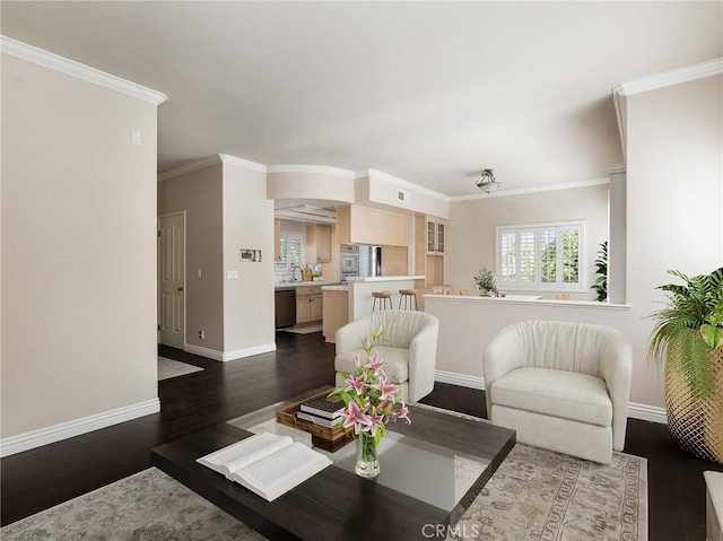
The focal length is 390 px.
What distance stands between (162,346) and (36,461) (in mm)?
3771

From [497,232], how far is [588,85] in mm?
4641

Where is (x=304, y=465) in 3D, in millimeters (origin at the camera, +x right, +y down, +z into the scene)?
(-245, 840, 1655)

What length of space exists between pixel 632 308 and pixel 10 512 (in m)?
4.45

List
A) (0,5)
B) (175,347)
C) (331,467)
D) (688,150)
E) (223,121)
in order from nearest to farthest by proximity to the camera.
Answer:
(331,467) < (0,5) < (688,150) < (223,121) < (175,347)

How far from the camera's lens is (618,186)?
3.54m

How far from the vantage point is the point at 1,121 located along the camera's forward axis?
8.63 ft

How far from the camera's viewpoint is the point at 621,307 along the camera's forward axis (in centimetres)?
332

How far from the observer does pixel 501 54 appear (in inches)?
110

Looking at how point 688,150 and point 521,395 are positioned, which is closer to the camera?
point 521,395

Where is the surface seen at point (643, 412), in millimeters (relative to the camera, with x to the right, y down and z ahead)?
(2356, 1190, 3221)

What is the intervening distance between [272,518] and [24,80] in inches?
132

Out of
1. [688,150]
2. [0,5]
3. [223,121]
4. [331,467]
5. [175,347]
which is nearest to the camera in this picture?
[331,467]

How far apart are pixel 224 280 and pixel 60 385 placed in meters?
2.48

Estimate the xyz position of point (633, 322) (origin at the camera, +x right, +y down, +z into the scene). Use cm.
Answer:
(232, 44, 329)

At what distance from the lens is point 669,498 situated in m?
2.11

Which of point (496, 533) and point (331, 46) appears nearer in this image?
point (496, 533)

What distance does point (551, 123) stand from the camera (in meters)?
4.16

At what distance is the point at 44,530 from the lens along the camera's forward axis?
1890 mm

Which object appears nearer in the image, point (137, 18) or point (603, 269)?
point (137, 18)

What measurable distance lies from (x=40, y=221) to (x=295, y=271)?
648 cm

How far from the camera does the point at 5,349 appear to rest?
2.63 m

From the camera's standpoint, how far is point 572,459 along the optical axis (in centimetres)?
251
